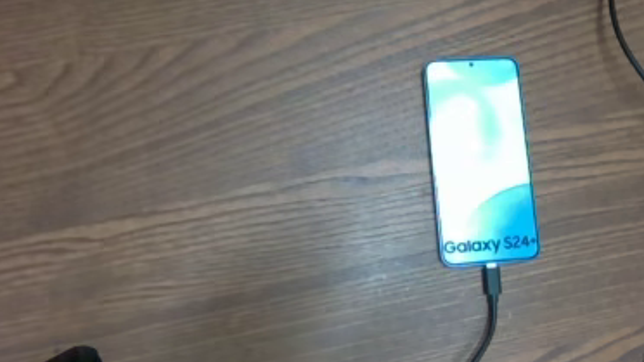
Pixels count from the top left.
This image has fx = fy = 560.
From this vantage point, how far off is point (241,267)?
[A] 62 cm [B] 41 cm
B
How far does the phone at (480,161) lie from the point of view of this shot?
[A] 42 cm [B] 25 cm
A
How far away does point (438,303) sit from the point where this was shot?
[A] 20 cm [B] 28 cm [C] 41 cm [D] 59 cm
C
